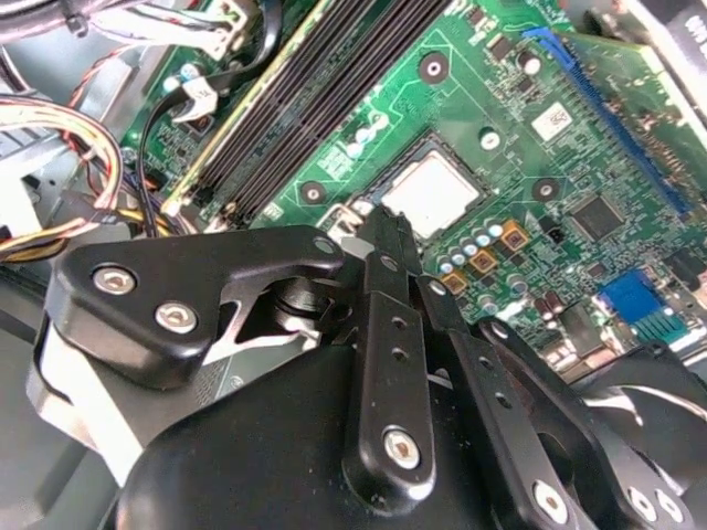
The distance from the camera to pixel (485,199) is 19.9 cm.
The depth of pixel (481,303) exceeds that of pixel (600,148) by 4.6 cm.
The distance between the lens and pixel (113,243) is 7.8 cm.
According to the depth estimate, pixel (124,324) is 6.6 cm from the camera.
